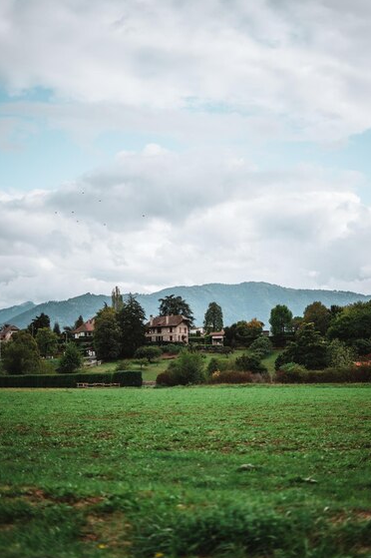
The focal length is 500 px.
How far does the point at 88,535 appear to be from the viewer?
7.38m

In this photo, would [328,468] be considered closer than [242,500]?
No

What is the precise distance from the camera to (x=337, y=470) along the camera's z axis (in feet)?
40.7

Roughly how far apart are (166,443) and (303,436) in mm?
5253

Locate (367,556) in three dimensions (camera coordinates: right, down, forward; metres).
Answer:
(2.52, 3.85, 6.78)

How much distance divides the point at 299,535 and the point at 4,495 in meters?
5.58

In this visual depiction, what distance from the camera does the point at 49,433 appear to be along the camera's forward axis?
66.3 feet

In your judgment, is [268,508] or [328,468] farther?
[328,468]

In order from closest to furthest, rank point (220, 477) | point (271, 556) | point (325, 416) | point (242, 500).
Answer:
point (271, 556) → point (242, 500) → point (220, 477) → point (325, 416)

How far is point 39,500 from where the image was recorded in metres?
9.08

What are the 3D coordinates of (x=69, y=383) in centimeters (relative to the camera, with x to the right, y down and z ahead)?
(-1788, 1622, 7629)

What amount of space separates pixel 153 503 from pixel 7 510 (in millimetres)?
2475

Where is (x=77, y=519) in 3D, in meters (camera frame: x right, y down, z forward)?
(-1.74, 3.88, 7.93)

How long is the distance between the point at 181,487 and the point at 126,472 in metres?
2.31

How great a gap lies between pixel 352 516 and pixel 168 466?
232 inches

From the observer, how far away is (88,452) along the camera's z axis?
15.4 metres

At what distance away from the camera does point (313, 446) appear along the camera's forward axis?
16221 millimetres

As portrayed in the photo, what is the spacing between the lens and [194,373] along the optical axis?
73519 millimetres

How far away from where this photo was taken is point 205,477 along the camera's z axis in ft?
36.4

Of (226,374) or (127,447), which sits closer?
(127,447)

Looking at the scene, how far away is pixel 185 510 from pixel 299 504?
1.97 m

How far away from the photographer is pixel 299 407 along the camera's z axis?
102 feet

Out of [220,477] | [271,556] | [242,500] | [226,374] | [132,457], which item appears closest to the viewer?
[271,556]
